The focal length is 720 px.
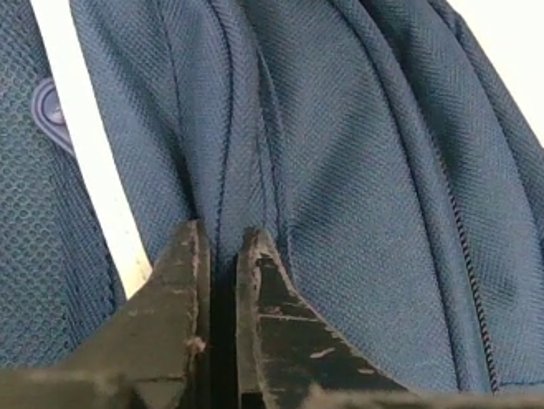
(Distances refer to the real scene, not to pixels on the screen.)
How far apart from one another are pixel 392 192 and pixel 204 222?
0.045m

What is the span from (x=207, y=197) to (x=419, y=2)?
81 mm

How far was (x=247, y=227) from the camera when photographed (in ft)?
0.462

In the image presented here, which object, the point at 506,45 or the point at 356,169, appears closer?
the point at 356,169

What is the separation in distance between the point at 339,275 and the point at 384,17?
0.069 meters

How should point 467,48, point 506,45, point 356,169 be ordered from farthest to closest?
point 506,45 > point 467,48 > point 356,169

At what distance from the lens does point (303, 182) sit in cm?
15.5

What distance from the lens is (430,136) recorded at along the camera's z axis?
17.4 centimetres

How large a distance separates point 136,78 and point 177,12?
0.055ft

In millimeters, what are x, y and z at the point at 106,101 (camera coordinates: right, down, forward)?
(-35, -21, 146)

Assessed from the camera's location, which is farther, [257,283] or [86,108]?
[86,108]

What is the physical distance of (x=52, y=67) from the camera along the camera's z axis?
0.486ft

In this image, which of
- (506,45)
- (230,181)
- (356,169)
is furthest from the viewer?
(506,45)

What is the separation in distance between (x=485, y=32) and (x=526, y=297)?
0.131 meters

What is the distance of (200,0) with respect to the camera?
0.148 meters

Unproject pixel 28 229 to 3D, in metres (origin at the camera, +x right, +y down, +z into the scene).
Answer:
(-0.051, 0.005, 0.147)

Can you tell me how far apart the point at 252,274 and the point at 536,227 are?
0.329 ft

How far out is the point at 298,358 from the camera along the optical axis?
0.083 meters

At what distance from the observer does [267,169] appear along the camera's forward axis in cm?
15.0

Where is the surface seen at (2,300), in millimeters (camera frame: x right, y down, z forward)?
(-55, 20, 145)

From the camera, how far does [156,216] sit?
0.468ft

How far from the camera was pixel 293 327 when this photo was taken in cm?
9.3
